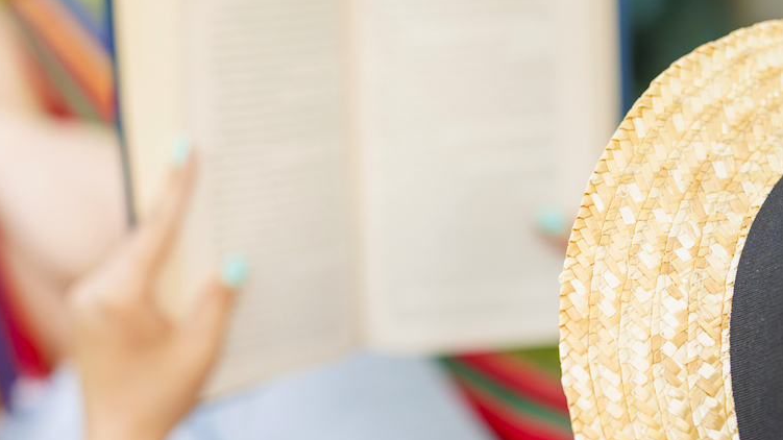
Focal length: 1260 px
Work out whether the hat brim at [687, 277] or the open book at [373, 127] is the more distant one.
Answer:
open book
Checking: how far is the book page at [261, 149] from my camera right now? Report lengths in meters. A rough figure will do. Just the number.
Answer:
0.70
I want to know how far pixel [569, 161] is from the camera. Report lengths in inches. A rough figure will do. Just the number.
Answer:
29
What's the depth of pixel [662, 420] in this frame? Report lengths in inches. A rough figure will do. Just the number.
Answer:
17
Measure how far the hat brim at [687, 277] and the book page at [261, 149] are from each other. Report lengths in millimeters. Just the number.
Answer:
319
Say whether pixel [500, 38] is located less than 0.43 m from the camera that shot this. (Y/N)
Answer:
N.
